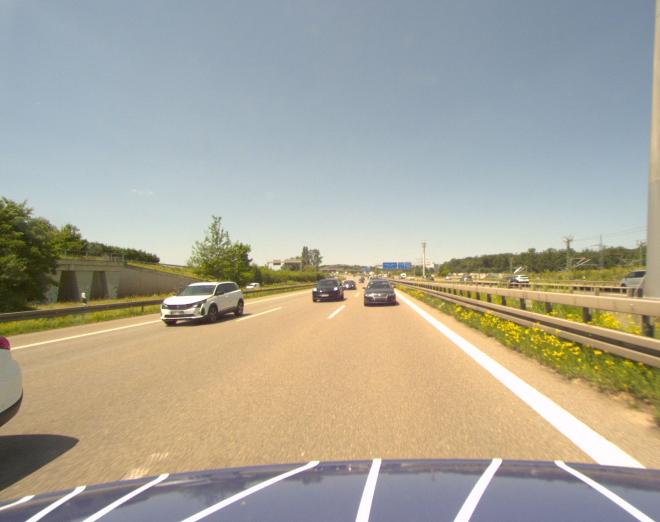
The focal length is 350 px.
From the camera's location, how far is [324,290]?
24.7 m

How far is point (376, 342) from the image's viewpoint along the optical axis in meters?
8.98

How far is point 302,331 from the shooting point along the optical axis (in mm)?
11828

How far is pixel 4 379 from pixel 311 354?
17.2ft

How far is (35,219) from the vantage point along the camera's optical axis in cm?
2686

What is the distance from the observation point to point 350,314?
53.6 feet

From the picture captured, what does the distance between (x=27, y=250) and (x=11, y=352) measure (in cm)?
2637

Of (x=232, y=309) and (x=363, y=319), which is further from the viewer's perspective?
(x=232, y=309)

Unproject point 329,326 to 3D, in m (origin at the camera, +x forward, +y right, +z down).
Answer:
(12.66, 0.05, 2.35)

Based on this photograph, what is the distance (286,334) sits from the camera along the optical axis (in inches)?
437

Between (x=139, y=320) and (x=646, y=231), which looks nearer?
(x=646, y=231)

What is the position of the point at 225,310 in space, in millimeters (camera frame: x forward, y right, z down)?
(15698, -4285, 2139)

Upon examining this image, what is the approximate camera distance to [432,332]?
1022 centimetres

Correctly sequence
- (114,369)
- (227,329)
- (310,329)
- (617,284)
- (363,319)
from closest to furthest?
(114,369) → (310,329) → (227,329) → (363,319) → (617,284)

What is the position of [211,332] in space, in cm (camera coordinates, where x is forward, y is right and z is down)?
(1261, -390, 246)

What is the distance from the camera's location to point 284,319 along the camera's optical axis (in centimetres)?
1568

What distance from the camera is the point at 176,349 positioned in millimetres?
9702

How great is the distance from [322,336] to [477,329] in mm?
4474

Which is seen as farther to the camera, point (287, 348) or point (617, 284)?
point (617, 284)

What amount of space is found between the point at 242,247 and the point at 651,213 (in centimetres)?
5458

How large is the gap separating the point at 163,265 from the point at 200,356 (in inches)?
2909

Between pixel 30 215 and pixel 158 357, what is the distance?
77.6 ft

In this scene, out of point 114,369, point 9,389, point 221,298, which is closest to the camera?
point 9,389
